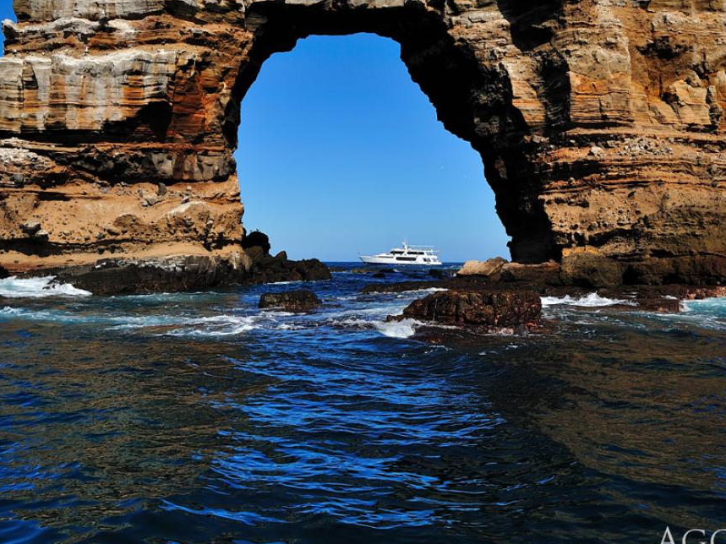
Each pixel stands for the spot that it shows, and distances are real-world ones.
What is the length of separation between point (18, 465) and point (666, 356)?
1029 centimetres

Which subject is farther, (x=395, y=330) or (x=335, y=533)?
(x=395, y=330)

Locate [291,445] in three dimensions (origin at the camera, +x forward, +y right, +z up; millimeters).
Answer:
(6702, -766, -1878)

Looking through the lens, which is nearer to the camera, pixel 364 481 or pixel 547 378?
pixel 364 481

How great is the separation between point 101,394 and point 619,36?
86.7 feet

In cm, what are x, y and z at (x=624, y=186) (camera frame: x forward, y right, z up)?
(2448, 1087, 357)

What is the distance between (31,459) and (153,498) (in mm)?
1833

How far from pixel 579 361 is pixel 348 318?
297 inches

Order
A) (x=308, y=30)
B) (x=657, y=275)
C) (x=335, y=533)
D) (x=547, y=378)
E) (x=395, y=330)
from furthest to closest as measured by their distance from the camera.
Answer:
(x=308, y=30)
(x=657, y=275)
(x=395, y=330)
(x=547, y=378)
(x=335, y=533)

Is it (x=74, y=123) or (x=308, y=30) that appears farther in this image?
(x=308, y=30)

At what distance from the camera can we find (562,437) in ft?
22.2

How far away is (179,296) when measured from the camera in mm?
24996

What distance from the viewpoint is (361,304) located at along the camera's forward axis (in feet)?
68.4

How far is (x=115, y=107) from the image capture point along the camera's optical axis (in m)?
27.6

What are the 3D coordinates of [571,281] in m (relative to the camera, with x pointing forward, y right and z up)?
(23.94, 8.42, -0.39)

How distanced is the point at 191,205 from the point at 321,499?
25352 mm

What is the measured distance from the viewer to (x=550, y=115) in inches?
1073

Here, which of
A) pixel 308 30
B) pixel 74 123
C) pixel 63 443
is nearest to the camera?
pixel 63 443

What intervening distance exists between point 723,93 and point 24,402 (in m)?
31.2

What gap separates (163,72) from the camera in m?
27.5

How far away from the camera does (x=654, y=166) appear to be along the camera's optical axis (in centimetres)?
2456

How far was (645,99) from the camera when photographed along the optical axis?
27.3m

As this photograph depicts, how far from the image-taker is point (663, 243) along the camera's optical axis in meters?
23.1
